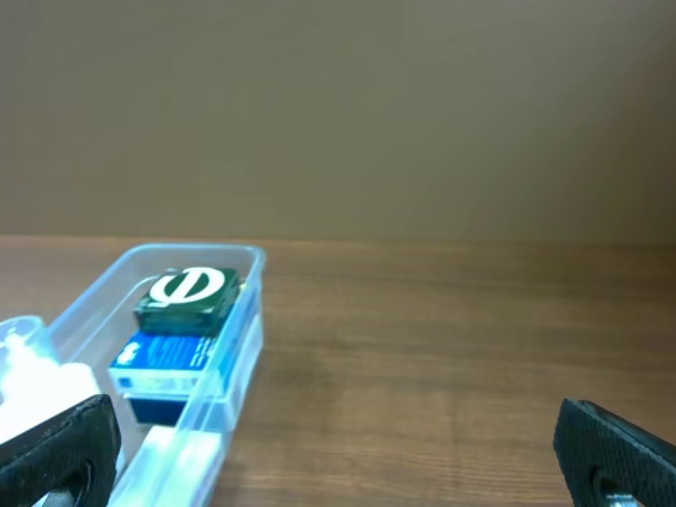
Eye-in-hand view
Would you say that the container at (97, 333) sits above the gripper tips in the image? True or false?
True.

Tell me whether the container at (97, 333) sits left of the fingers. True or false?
True.

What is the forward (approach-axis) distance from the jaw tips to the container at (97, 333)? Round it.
Approximately 24 centimeters.

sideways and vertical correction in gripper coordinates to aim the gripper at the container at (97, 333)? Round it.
Left 21 centimeters and down 14 centimeters.

